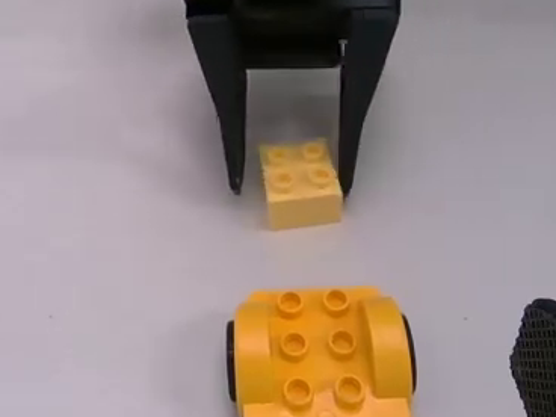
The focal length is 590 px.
Gripper pointing at the pale yellow two-by-two brick with under 32 millimeters of offset from its axis?
No
How far does the arm still need to advance before the fingertips are even with the pale yellow two-by-two brick?
~145 millimeters
